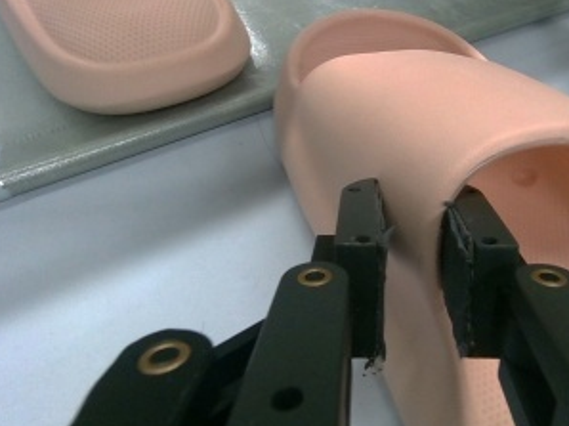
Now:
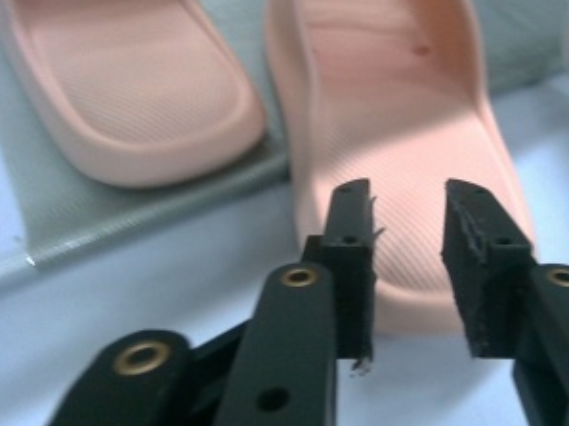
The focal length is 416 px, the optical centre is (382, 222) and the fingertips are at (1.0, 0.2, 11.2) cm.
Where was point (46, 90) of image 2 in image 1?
[16, 11]
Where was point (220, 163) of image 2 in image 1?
[199, 89]
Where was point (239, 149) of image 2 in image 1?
[219, 76]
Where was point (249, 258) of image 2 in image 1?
[234, 188]
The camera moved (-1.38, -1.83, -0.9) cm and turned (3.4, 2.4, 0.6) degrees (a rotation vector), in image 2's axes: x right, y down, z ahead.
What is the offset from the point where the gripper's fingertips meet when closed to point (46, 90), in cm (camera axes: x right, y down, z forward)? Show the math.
In image 1: (16, 11)
Lens distortion: small
With the camera's turn undone = (16, 11) rotated by (-3.4, -2.4, -0.6) degrees = (-7, 38)
Parallax in x = -7 − 46 = -53 px
Pixels from centre = -7 − 382 = -389 px
Depth = (focal length × move right − pixels from centre × move ahead) / parallax = (416 × (-1.38) − (-389) × (-0.9)) / (-53) = (-574.08 − 350.1) / (-53) = -924.18 / (-53) = 17.4 cm
Right of the camera ≈ -14.2 cm
Down from the camera ≈ -5.6 cm
From the fingertips = (right, down, depth) − fingertips = (-14.2, -5.6, 17.4) − (1.0, 0.2, 11.2) = (-15.2, -5.8, 6.2) cm
Would the fingertips close on that exact spot? no
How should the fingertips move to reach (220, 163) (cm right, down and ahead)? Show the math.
In image 1: (199, 89)
Lens distortion: small
With the camera's turn undone = (199, 89) rotated by (-3.4, -2.4, -0.6) degrees = (180, 115)
Parallax in y = 115 − 163 = -48 px
Pixels from centre = 115 − 222 = -107 px
Depth = (focal length × move down − pixels from centre × move ahead) / parallax = (416 × (-1.83) − (-107) × (-0.9)) / (-48) = (-761.28 − 96.3) / (-48) = -857.58 / (-48) = 17.9 cm
Right of the camera = (x − centre x) × depth / focal length = (220 − 382) × 17.9 / 416 = -7.0 cm
Down from the camera = (y − centre y) × depth / focal length = (163 − 222) × 17.9 / 416 = -2.5 cm
From the fingertips = (right, down, depth) − fingertips = (-7.0, -2.5, 17.9) − (1.0, 0.2, 11.2) = (-8.0, -2.7, 6.7) cm
Would the fingertips close on that exact spot? no
